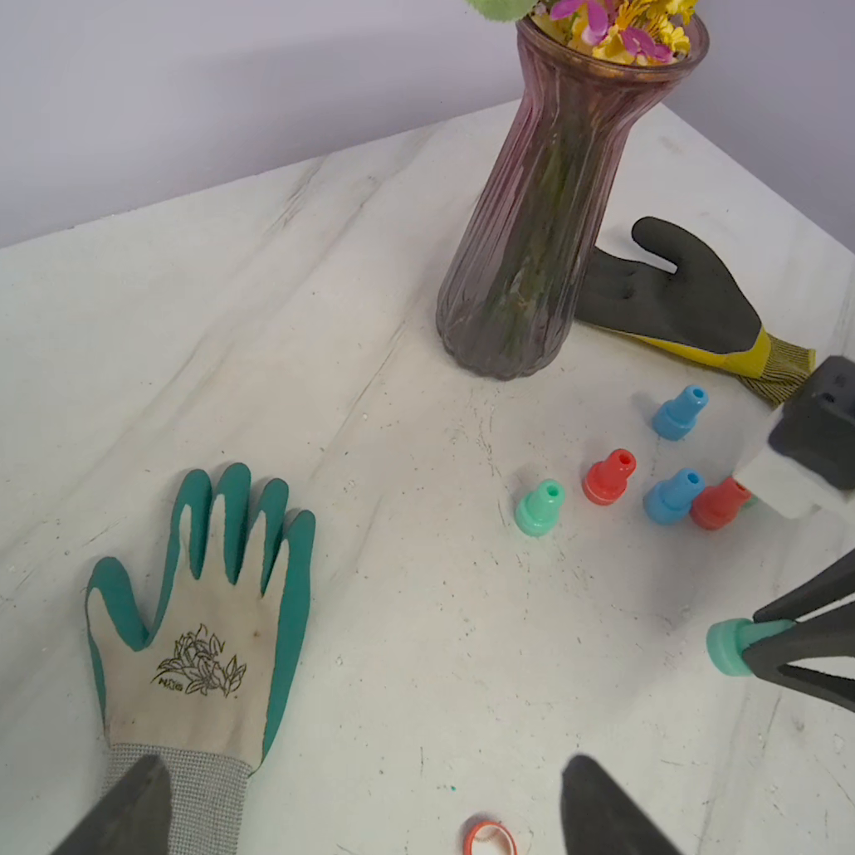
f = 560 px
Should the operator aim the camera further right or left to frame the red cap near (610, 472) in the middle? Answer: Right
Exchanging the glove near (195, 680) with the red cap near (610, 472), does the glove travel toward the image's left or right side? Answer: Right
If this image were spun half a turn, would the gripper appear left of the glove? Answer: Yes
